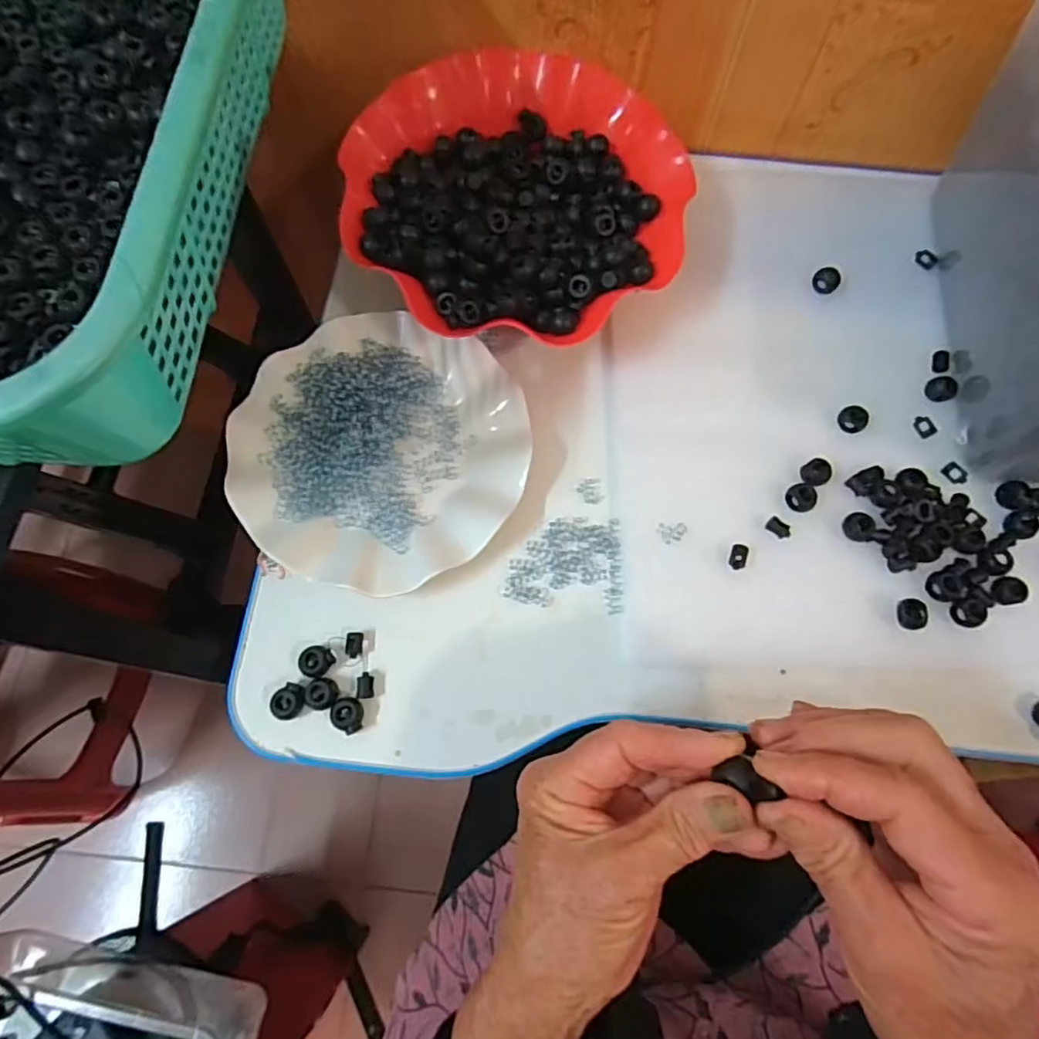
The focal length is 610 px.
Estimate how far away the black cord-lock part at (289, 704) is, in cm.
34.3
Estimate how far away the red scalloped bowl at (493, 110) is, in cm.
42.1
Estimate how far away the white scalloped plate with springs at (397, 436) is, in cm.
38.6
